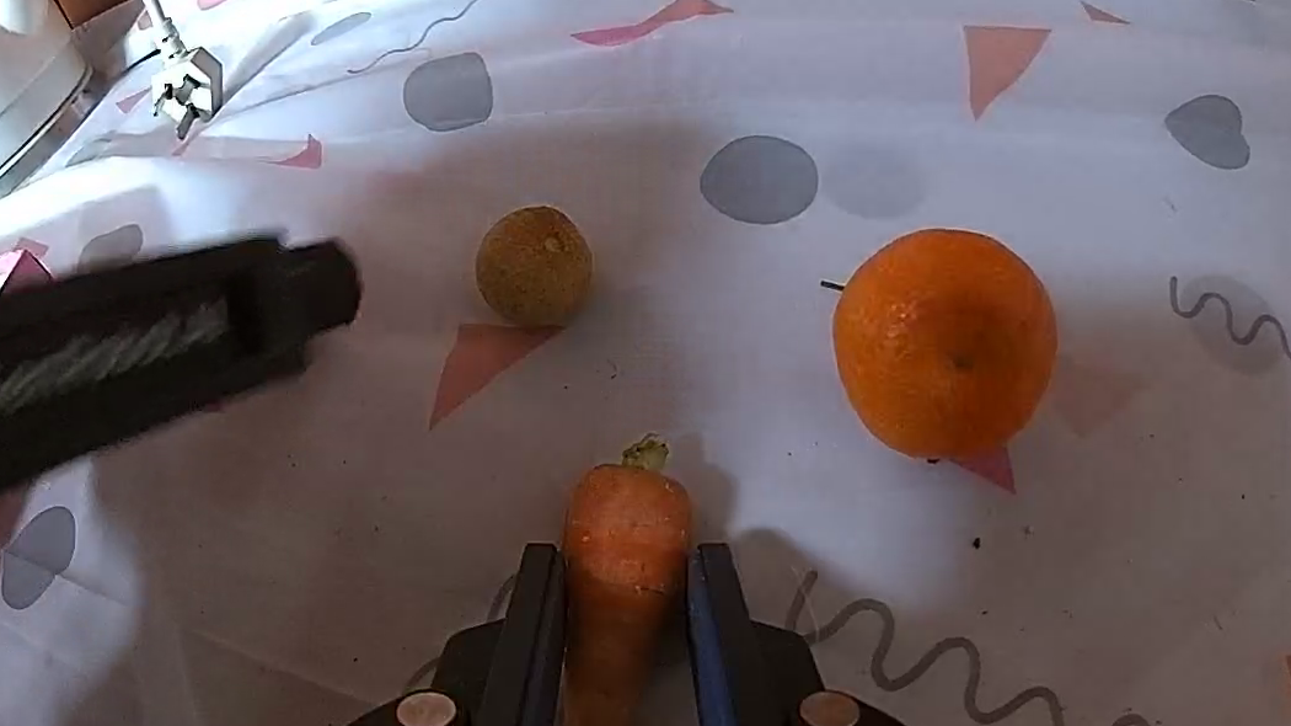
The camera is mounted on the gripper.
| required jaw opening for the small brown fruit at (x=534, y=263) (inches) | 1 |
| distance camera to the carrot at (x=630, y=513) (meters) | 0.12 |
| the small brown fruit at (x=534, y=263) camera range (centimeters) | 16 |
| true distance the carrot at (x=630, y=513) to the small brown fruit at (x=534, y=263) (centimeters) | 6 |
